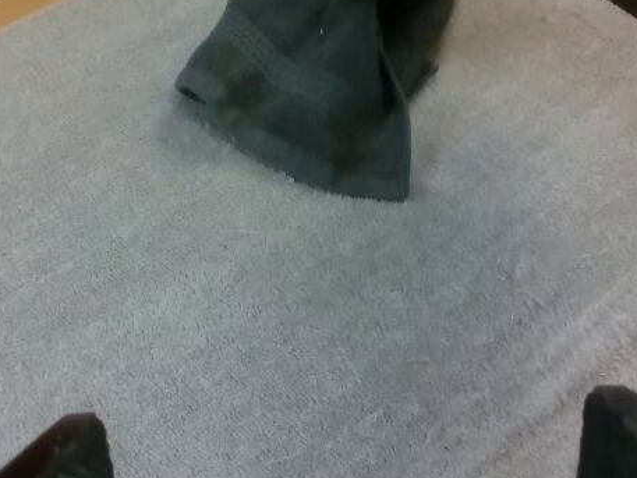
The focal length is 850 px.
> Report the depth value at the towel at pixel (x=314, y=81).
It's 54.4 cm away.
> Give the depth of the spot at pixel (x=264, y=222) relative to the camera.
Roughly 53.2 cm.
> Please compute the straight-line distance between the towel at pixel (x=314, y=81) and the spot at pixel (x=364, y=141).
Best guess: 5.0 cm.
> the depth at the spot at pixel (x=308, y=310)?
It's 49.4 cm away.
> Estimate depth: the spot at pixel (x=248, y=368).
It's roughly 46.4 cm from the lens.
> I'm trying to tell which is farther from the camera, the spot at pixel (x=485, y=162) or the spot at pixel (x=482, y=372).
I think the spot at pixel (x=485, y=162).
> What distance is the spot at pixel (x=364, y=141) from the camera at?
Somewhere near 54.9 cm.
